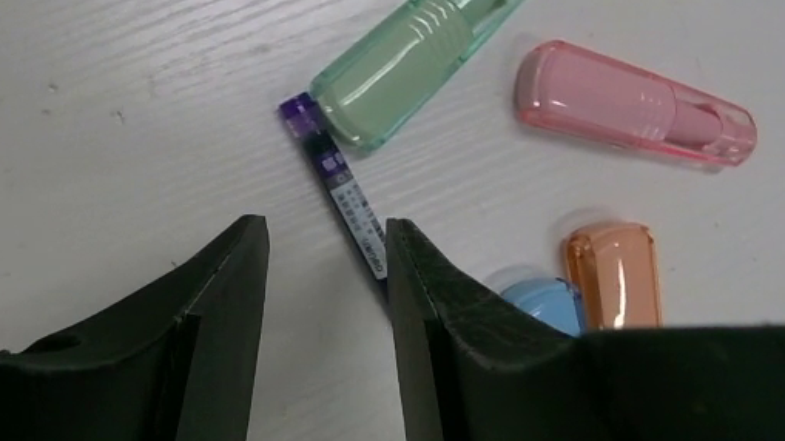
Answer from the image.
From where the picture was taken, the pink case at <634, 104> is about 18.8 cm away.
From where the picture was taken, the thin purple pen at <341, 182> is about 17.4 cm away.
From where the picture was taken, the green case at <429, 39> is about 17.4 cm away.
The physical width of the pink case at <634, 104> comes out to 2.5 cm.
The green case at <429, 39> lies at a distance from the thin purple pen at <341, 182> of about 4.9 cm.
